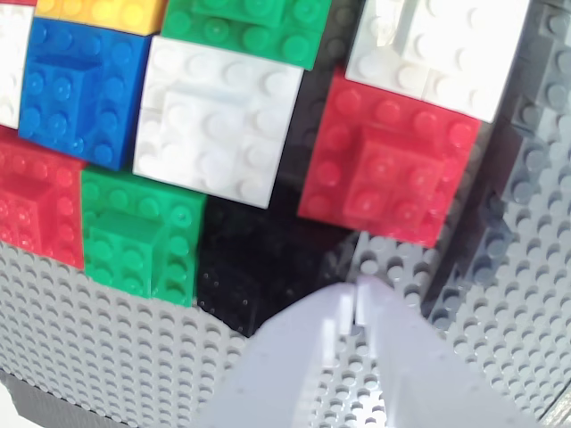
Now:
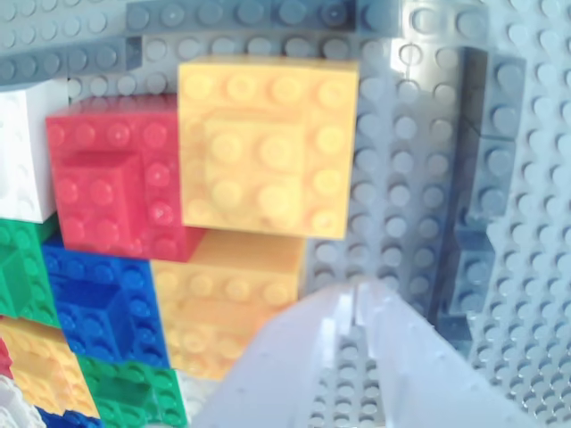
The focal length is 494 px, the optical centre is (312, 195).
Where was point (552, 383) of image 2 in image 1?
out of view
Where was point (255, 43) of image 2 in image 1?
out of view
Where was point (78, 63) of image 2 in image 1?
out of view
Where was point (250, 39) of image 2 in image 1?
out of view
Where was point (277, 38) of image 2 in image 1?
out of view
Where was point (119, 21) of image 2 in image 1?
out of view
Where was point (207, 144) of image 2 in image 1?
moved
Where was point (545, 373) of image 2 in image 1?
out of view
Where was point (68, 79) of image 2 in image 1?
out of view
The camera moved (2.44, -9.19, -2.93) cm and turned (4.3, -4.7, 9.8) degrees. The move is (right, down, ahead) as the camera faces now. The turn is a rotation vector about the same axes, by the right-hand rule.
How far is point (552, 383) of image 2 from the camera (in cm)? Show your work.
Same point in image 1: out of view, so can't triangulate
Estimated depth ≈ 13.0 cm
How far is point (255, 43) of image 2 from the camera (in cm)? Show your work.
Same point in image 1: out of view, so can't triangulate
Estimated depth ≈ 9.9 cm
